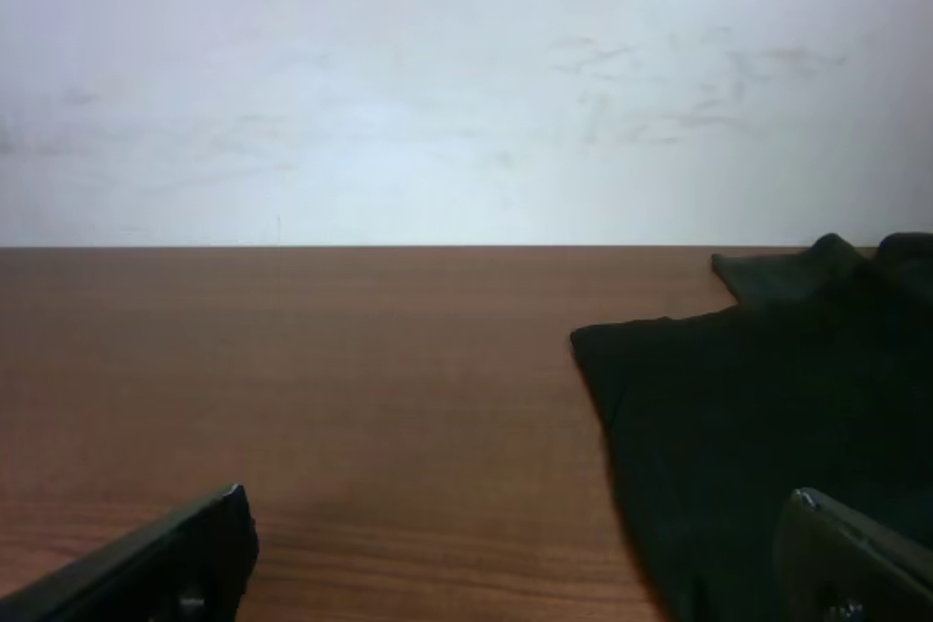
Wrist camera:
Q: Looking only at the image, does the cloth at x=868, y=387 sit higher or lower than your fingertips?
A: Higher.
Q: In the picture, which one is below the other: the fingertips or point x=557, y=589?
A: Point x=557, y=589.
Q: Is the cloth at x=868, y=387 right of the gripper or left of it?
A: right
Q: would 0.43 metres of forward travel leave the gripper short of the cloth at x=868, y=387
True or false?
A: False.
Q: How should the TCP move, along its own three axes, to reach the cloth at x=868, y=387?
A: Right 0.240 metres, down 0.136 metres and forward 0.254 metres.
